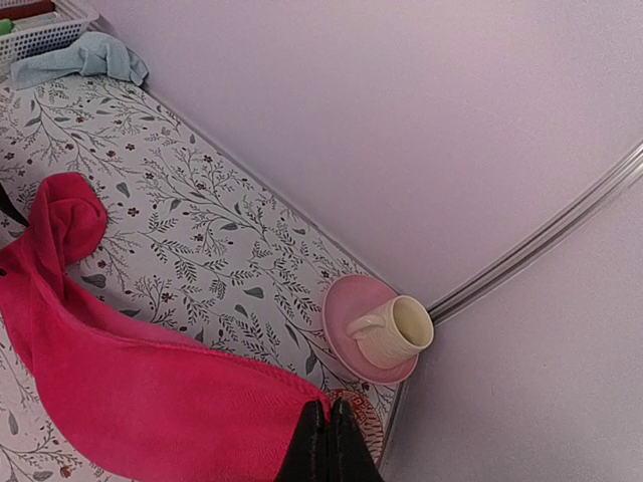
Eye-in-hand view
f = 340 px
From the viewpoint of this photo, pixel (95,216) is 39 cm away.
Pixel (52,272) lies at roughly 30 cm from the camera.
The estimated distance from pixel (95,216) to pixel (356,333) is 41 cm.
